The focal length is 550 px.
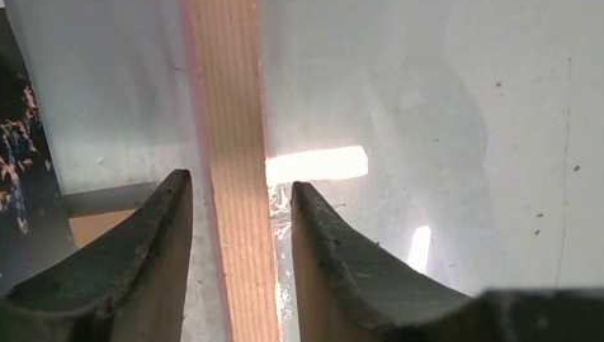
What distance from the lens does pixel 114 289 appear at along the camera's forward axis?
7.7 centimetres

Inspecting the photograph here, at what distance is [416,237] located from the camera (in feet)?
0.677

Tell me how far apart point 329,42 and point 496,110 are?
2.70 inches

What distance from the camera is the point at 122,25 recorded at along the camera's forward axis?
0.136 m

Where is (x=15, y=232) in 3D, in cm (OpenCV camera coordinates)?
(-8.1, 1.8, 14.9)

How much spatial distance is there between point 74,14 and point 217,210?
0.216 ft

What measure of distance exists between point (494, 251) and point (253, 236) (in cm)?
10.9

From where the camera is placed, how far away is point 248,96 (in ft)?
0.459

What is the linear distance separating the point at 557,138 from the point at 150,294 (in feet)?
0.549

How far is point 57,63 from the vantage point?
13.5 cm

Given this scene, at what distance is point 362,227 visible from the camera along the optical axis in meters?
0.196

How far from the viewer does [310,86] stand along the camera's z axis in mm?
163

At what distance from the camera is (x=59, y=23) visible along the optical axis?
13.1 cm

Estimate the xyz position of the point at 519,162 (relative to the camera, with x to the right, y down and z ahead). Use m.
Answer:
(0.078, -0.003, 0.206)

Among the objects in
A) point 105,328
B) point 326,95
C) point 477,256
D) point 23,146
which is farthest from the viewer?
point 477,256

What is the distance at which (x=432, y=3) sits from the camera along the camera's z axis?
0.164 meters

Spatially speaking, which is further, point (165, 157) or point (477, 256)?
point (477, 256)

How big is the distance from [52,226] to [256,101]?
0.070 meters

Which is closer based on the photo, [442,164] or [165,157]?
[165,157]

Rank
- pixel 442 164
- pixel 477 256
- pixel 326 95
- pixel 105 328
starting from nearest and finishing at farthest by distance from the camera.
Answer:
pixel 105 328, pixel 326 95, pixel 442 164, pixel 477 256

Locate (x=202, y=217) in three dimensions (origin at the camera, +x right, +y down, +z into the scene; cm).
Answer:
(-3.2, 1.4, 17.2)

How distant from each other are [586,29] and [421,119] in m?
0.064
